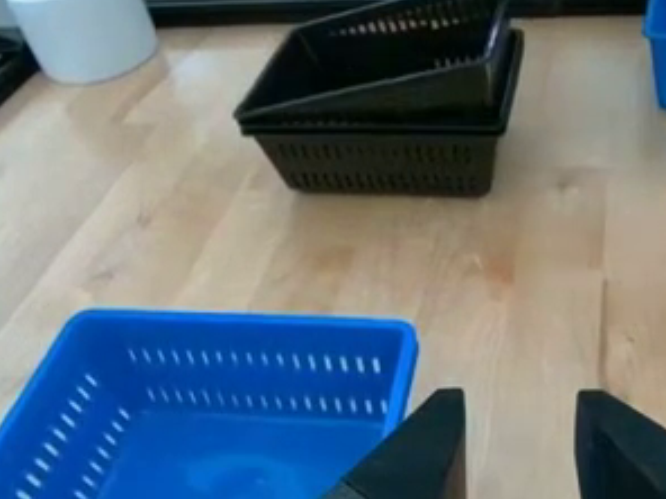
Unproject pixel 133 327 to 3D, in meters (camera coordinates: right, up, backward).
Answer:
(-0.084, -0.034, -0.328)

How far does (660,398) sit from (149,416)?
0.238 metres

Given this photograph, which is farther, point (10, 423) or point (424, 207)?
point (424, 207)

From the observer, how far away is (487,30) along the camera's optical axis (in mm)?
472

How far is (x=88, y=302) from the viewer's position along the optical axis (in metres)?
0.446

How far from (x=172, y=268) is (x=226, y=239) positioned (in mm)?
37

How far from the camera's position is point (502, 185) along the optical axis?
448 millimetres

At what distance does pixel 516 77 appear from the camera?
0.427 meters

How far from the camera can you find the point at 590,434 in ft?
0.288

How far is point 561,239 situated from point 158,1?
49.3 centimetres

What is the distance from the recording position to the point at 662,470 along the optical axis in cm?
7.2

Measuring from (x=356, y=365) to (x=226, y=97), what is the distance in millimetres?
350

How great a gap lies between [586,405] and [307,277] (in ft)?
1.089

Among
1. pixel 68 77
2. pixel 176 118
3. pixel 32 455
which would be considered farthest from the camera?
pixel 68 77

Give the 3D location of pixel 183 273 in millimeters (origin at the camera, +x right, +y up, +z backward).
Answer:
(-86, -15, -449)

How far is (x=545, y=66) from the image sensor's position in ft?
1.793

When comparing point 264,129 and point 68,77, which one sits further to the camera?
point 68,77

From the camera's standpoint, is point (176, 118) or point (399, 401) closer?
point (399, 401)

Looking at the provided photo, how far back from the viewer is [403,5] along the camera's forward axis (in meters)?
0.482

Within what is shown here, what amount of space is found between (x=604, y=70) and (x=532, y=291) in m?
0.235

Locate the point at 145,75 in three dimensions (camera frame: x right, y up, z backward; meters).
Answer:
(-0.154, 0.146, -0.659)

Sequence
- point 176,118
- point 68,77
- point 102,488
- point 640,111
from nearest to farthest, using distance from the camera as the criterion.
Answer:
point 102,488 < point 640,111 < point 176,118 < point 68,77

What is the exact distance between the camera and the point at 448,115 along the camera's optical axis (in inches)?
16.01
